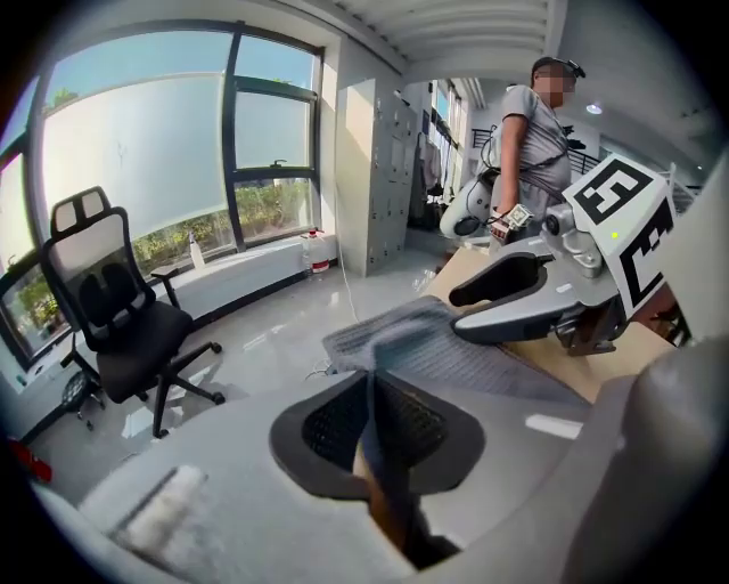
**What's the depth of point (x=440, y=192) in this frame?**
approx. 2.597 meters

**Is the grey cloth at (x=392, y=341) less than 0.08 meters away from where the picture was taken? (Y/N)**
N

**distance camera point (x=452, y=295)**
approx. 0.175 meters

**Which one is deeper in the image, point (x=427, y=323) or point (x=320, y=254)?**
point (x=320, y=254)

**the depth at point (x=434, y=177)?**
approx. 2.240 meters

**dist the grey cloth at (x=392, y=341) to point (x=320, y=254)?**
approx. 1.493 meters

